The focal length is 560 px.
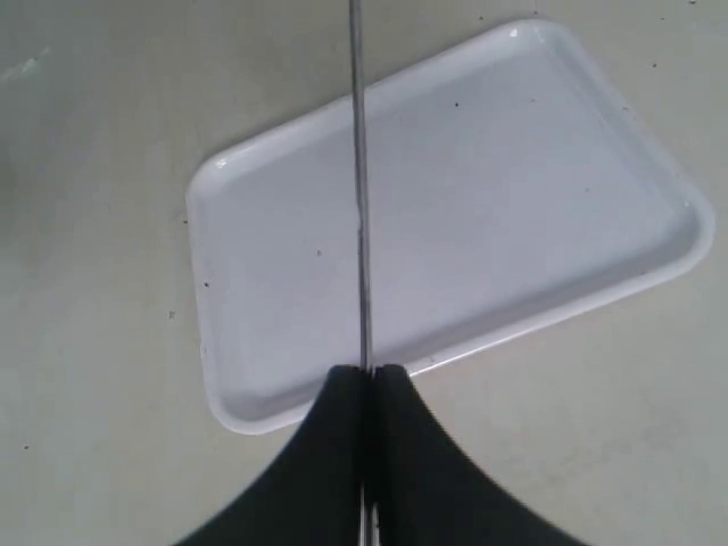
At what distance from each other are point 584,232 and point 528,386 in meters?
0.08

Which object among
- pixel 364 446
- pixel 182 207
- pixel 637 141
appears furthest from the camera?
pixel 182 207

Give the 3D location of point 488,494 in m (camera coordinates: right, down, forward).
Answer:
(0.016, 0.031, 0.072)

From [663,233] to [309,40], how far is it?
28.5 centimetres

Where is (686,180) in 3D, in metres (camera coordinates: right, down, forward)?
(0.157, -0.034, 0.274)

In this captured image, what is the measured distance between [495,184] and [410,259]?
0.06 m

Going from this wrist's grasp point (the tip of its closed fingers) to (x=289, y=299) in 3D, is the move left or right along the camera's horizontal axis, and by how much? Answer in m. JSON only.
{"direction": "left", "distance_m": 0.042}

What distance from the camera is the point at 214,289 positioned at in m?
0.33

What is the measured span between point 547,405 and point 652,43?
0.729 ft

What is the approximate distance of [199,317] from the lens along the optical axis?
320 mm

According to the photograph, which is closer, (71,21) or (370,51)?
(370,51)

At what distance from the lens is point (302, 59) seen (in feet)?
1.37

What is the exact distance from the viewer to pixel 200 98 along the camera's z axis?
432 mm

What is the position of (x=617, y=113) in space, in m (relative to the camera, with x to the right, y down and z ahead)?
(0.137, -0.074, 0.303)

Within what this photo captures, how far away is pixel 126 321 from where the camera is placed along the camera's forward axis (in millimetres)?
346

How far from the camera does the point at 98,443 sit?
1.015 feet

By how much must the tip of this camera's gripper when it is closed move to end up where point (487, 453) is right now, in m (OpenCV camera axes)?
(0.053, 0.055, 0.126)

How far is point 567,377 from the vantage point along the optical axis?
252 mm

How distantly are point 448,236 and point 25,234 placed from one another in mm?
314

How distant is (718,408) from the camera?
0.751ft

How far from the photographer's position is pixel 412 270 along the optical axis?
30.0 centimetres

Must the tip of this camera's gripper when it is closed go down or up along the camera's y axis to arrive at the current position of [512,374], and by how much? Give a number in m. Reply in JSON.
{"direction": "down", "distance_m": 0.024}

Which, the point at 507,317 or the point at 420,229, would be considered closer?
the point at 507,317

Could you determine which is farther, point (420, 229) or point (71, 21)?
point (71, 21)

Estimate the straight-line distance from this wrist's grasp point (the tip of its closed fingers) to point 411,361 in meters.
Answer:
0.16

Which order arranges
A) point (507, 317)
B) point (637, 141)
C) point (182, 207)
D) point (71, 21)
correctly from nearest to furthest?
point (507, 317), point (637, 141), point (182, 207), point (71, 21)
